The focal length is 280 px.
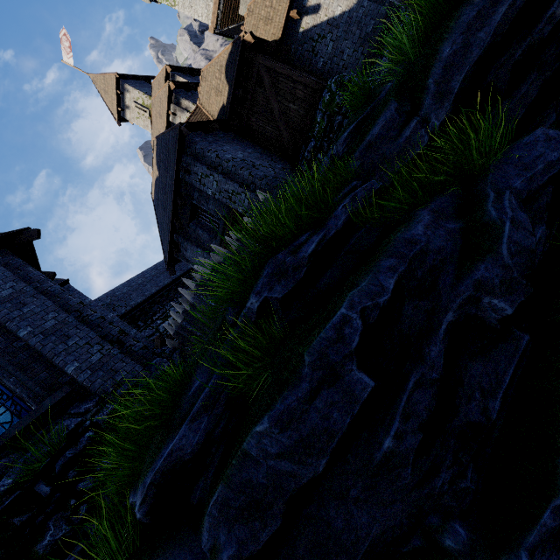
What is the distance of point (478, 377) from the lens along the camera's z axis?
9.64 ft

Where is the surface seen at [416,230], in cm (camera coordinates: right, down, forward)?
(157, -57, 321)

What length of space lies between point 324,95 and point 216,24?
116 feet

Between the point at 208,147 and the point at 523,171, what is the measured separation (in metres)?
10.0

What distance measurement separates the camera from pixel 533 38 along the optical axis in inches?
148

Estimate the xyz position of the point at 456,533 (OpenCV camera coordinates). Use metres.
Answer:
(1.66, 2.39, 2.64)

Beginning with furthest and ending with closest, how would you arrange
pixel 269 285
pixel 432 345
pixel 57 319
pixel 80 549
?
pixel 57 319, pixel 80 549, pixel 269 285, pixel 432 345

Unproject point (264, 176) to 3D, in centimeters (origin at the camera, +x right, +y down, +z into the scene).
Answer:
(-57, -388, 1048)

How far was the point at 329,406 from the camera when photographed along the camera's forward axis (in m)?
2.30

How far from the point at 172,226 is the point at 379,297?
474 inches

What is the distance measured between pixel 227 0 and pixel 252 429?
45615 mm

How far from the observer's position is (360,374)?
7.63 ft

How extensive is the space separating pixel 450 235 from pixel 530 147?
1778 mm

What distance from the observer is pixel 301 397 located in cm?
235

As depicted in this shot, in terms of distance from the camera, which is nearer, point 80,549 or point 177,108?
point 80,549

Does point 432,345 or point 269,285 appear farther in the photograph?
point 269,285

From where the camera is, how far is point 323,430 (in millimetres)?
2254

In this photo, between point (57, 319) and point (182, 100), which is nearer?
point (57, 319)

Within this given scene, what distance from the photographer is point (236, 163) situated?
10516 mm

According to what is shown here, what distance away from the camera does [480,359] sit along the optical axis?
9.86 ft

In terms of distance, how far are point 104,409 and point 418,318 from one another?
6.27 meters

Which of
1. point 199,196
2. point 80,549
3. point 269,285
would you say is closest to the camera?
point 269,285

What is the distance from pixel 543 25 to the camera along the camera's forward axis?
3709mm
